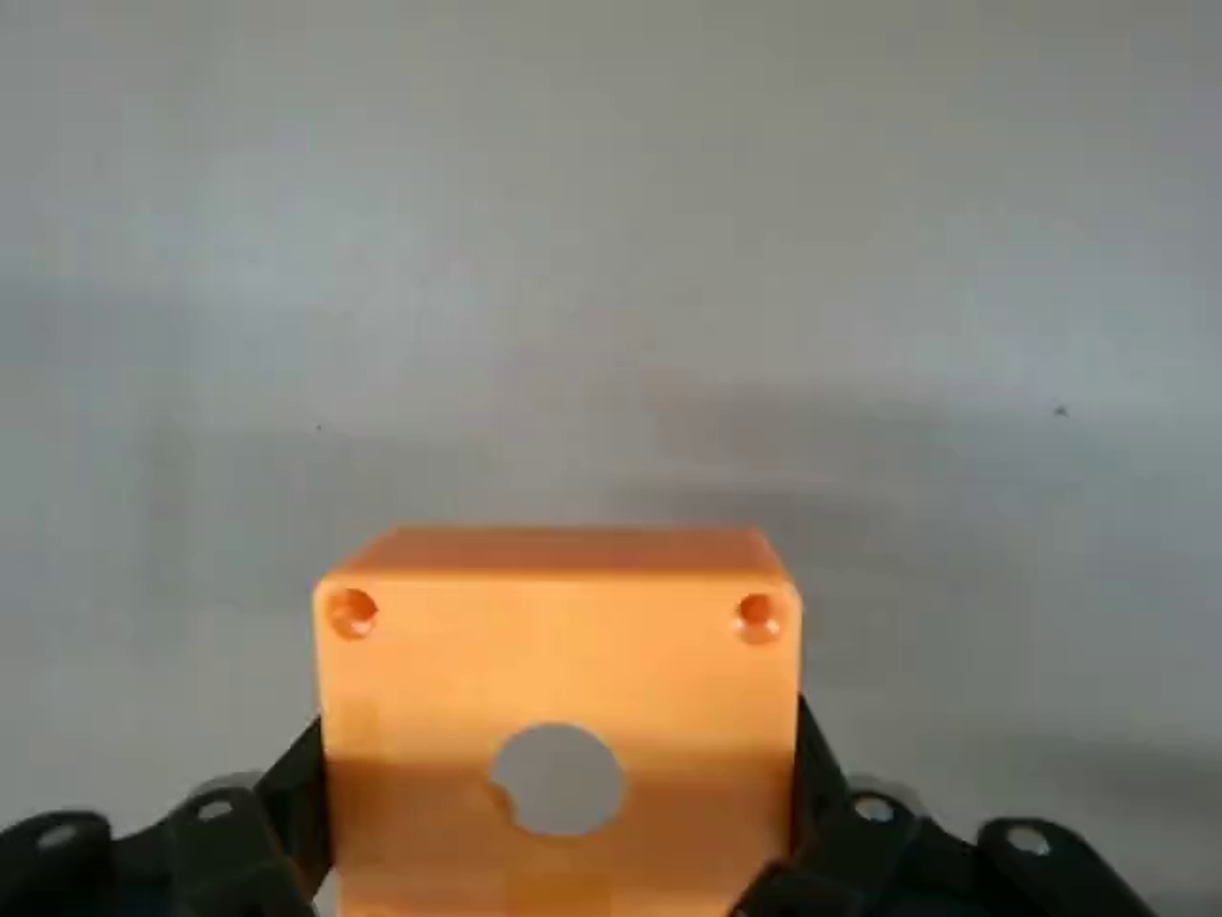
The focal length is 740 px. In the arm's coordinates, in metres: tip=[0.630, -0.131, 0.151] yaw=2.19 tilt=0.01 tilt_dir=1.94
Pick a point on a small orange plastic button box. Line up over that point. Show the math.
Small orange plastic button box: at (468, 639)
Where the gripper would land: (575, 709)
Gap right in the image ~ -0.014 m
Gap up in the image ~ 0.030 m
Image right, in the arm's axes = (cos(yaw), sin(yaw)) = (cos(2.19), sin(2.19)) = (-0.580, 0.814)
Image up, in the arm's axes = (-sin(yaw), cos(yaw)) = (-0.814, -0.580)
Move = gap right * image right + gap up * image up = -0.014 * (-0.580, 0.814) + 0.030 * (-0.814, -0.580) = (-0.016, -0.029) m
Target = tip + move = (0.630, -0.131) + (-0.016, -0.029) = (0.614, -0.160) m
Length of the move = sqrt((-0.016)**2 + (-0.029)**2) = 0.033 m
Already lined up (within 0.02 m)? 0.033 >= 0.02, so no
